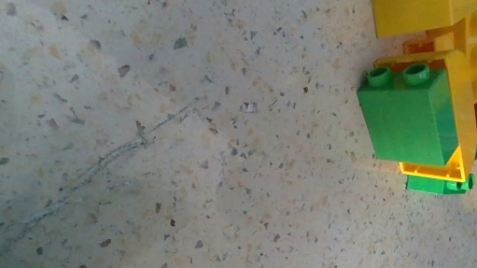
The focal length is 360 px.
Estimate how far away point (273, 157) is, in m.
0.13
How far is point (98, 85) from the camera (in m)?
0.09
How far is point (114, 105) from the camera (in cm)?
9.4
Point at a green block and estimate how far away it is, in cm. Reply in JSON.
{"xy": [405, 105], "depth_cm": 14.4}
